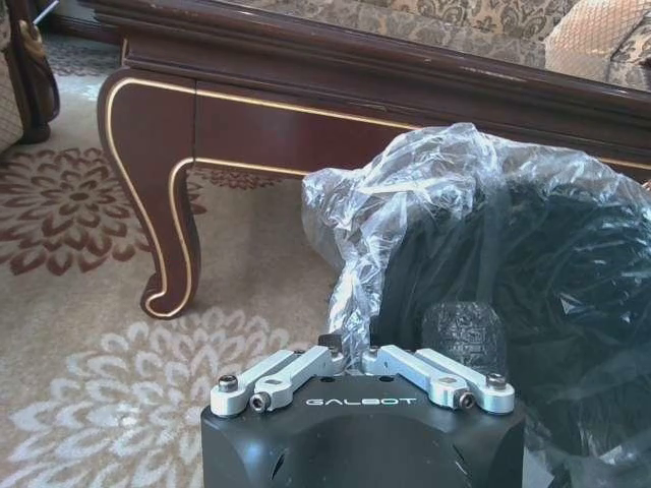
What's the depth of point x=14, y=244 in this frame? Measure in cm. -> 75.5 centimetres
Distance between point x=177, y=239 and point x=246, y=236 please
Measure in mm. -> 329 millimetres
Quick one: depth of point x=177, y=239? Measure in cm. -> 59.9 centimetres
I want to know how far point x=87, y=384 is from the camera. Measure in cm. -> 56.1 centimetres
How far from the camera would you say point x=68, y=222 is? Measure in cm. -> 84.3 centimetres
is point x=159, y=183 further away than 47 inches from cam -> no
